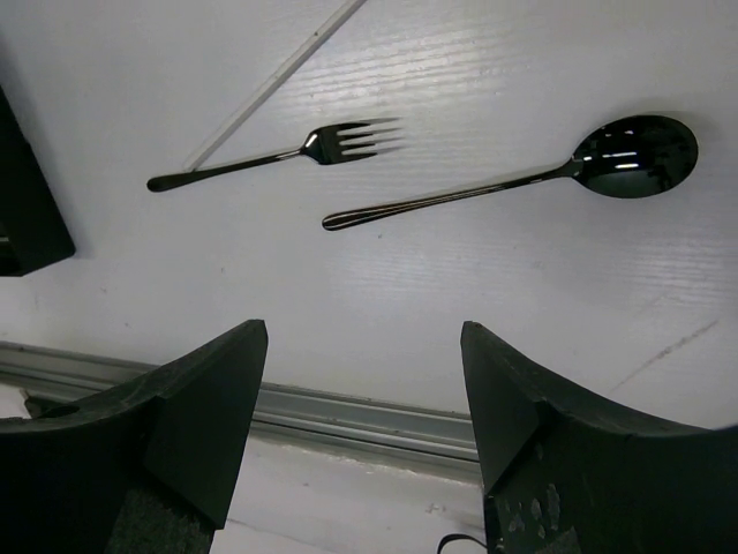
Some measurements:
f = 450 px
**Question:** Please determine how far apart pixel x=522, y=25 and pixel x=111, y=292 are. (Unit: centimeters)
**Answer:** 42.0 cm

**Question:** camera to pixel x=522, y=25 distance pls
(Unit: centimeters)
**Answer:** 21.7 cm

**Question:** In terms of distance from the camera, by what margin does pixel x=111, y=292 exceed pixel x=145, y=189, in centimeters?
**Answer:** 7.5 cm

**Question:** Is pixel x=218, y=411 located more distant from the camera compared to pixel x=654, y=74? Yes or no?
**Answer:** no

